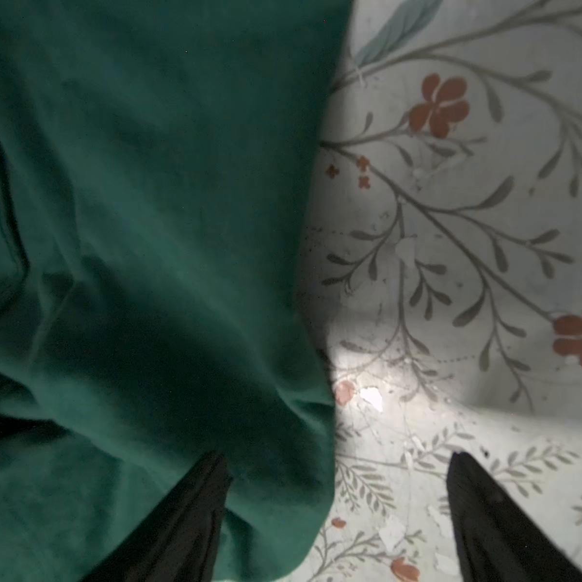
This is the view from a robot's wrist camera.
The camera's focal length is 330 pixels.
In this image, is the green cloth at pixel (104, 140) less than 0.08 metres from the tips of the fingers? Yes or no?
No.
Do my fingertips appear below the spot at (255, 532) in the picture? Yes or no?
No.
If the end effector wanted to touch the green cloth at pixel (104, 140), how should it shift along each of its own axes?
0.073 metres left, 0.079 metres up and 0.051 metres forward.
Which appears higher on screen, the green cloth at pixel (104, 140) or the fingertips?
The green cloth at pixel (104, 140).
